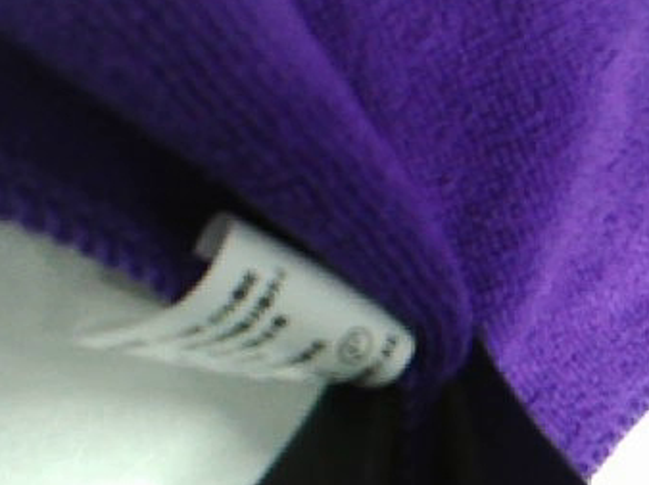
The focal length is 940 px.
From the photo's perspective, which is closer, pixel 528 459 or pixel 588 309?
pixel 528 459

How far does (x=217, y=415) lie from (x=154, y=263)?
2.6cm

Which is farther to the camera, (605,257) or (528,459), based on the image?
(605,257)

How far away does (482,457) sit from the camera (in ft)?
0.29

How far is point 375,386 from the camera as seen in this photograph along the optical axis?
0.10 meters

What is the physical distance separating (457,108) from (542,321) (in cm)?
4.0

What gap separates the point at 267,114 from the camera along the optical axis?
0.10m

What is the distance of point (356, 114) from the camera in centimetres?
10.5

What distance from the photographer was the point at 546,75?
0.12 m

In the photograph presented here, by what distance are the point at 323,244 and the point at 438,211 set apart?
22 mm

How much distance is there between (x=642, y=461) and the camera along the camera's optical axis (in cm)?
17.2

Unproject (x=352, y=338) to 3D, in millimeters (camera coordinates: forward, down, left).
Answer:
(100, 10, -3)

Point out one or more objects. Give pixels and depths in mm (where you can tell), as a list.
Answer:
- white care tag (260, 324)
- towel (565, 16): 113 mm

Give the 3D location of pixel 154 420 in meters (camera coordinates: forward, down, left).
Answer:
(0.111, 0.020, 0.019)

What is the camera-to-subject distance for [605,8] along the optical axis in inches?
4.58

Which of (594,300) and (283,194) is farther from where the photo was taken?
(594,300)

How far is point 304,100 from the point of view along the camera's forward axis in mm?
98

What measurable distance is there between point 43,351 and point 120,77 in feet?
0.10
